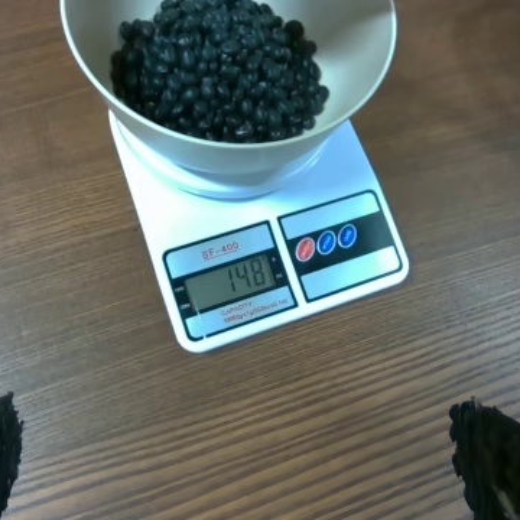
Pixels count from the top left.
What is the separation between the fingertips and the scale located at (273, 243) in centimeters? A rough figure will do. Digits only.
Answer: 20
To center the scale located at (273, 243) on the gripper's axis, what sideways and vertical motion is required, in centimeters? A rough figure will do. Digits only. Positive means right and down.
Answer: (2, 4)
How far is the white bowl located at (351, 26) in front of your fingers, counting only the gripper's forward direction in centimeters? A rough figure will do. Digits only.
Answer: 24
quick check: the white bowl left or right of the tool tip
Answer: right
